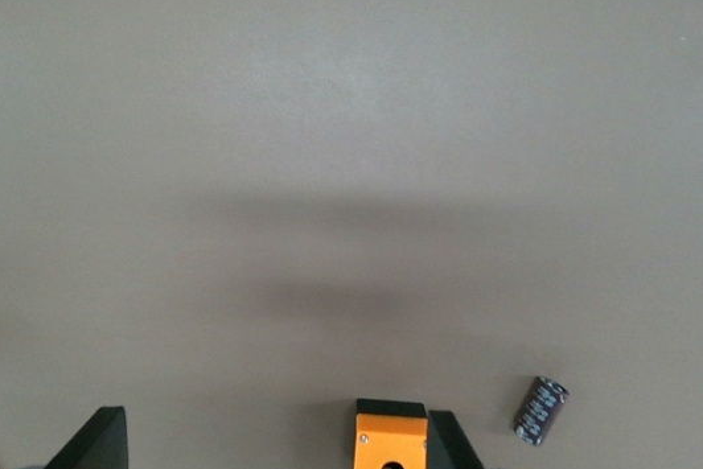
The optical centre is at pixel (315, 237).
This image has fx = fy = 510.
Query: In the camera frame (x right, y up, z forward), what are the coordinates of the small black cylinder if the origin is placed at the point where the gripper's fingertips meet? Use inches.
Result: 9.1, -4.3, 13.2
